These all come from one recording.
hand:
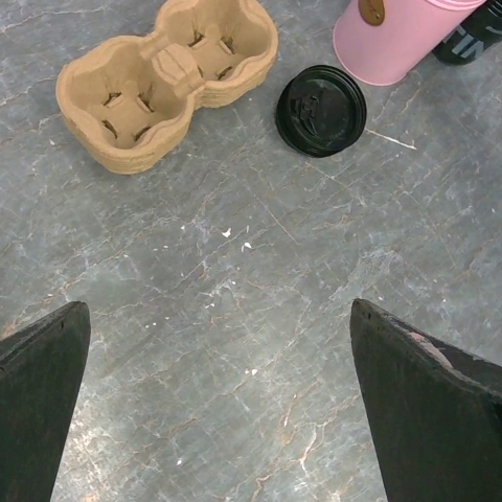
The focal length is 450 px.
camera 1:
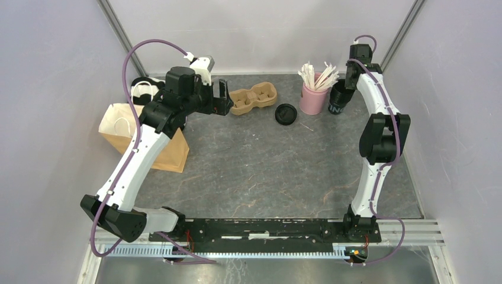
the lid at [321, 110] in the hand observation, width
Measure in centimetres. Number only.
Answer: 10.2
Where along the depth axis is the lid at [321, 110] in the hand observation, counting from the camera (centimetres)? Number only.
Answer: 48.4
